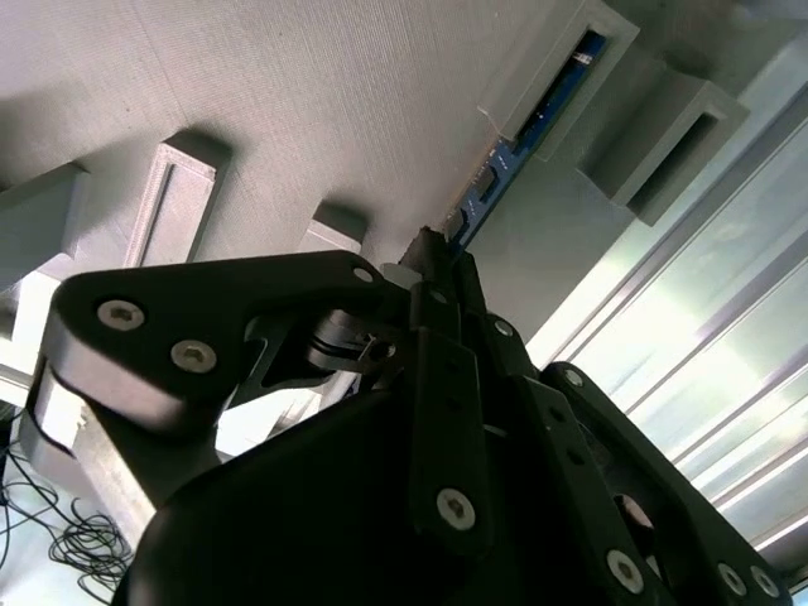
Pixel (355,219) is 0 mm above the work surface.
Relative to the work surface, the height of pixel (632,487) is 87 mm.
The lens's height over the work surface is 149 mm.
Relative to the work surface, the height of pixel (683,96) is 16 mm.
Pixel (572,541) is 110 mm above the work surface.
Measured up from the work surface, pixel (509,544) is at 108 mm.
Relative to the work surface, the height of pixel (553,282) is 0 mm.
